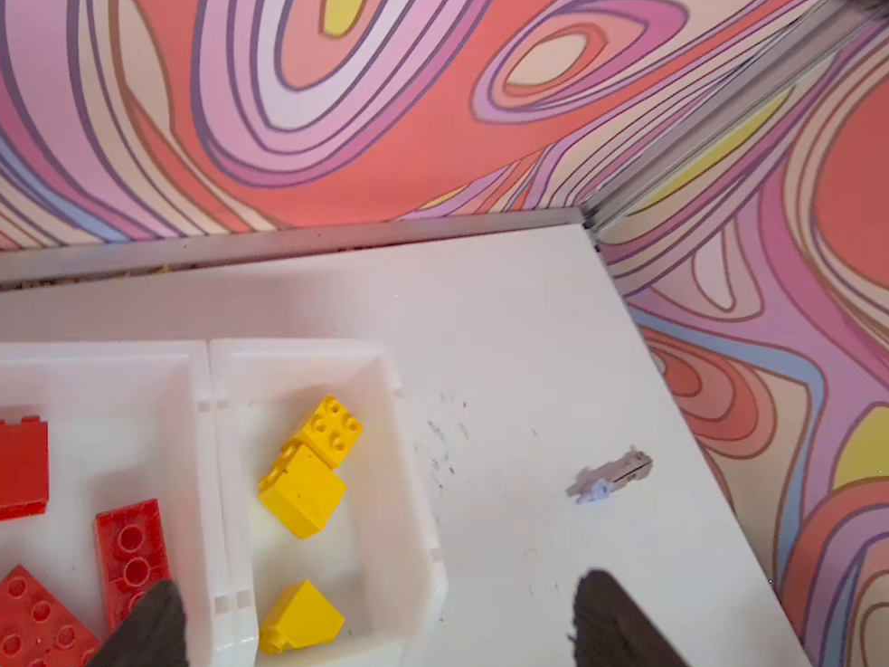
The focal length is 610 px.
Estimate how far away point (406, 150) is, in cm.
49.8
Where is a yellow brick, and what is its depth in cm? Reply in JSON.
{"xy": [329, 429], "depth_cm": 38.6}
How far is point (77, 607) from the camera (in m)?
0.315
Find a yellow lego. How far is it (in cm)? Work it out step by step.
Location: (299, 490)
Edges: (275, 464), (329, 518)
Size in the image = √((329 − 275)² + (518 − 464)²) = 76 px
Physical size ≈ 4.5 cm
Distance from the camera = focal length × physical size / size in the image = 610 × 4.5 / 76 = 36.1 cm
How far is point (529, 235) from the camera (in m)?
0.640
